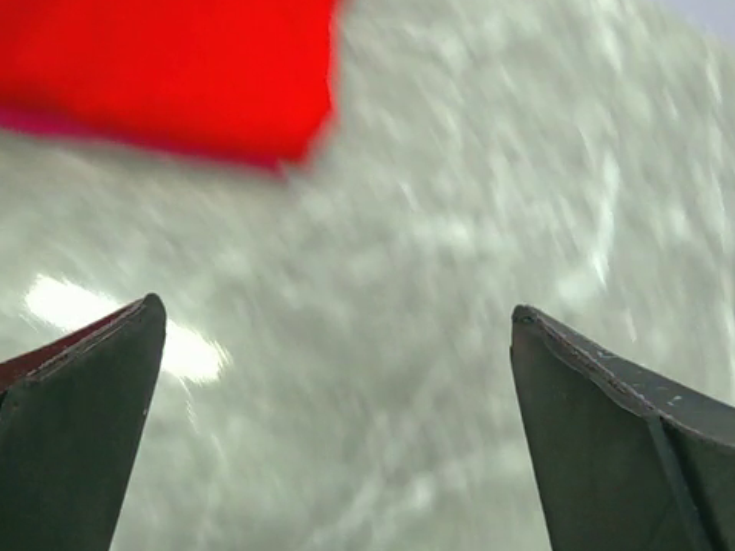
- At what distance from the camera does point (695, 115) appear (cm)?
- about 48.4 centimetres
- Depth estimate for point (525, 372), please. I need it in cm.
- about 14.0 centimetres
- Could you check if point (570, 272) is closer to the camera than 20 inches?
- yes
